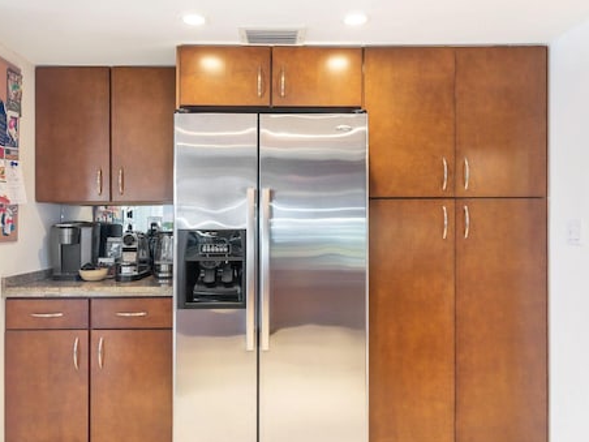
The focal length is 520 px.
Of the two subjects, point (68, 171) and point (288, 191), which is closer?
point (288, 191)

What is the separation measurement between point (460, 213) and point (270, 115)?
1117 mm

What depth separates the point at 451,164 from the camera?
2746 millimetres

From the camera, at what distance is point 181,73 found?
103 inches

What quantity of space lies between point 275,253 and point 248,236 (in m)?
0.16

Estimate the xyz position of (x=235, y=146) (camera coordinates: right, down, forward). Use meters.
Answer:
(-0.29, -0.36, 2.52)

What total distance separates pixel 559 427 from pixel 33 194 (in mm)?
3094

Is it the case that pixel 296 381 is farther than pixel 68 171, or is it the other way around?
pixel 68 171

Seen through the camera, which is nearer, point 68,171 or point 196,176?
point 196,176

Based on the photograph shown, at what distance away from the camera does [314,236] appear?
252 cm

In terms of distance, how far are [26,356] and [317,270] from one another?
1.58m

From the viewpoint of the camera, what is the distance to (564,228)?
261 centimetres

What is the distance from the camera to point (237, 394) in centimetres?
251

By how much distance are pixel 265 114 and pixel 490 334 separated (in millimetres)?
1630

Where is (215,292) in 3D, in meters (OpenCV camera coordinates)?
(-0.40, 0.36, 2.59)

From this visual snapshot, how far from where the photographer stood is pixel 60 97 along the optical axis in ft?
9.70

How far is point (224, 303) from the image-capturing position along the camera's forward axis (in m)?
2.54

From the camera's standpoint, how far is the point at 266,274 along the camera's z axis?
8.21 ft

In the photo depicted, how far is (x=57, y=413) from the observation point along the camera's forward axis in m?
2.67

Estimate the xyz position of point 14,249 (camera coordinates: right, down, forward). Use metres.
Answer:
(-1.50, 0.15, 2.72)

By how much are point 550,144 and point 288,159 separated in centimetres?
139
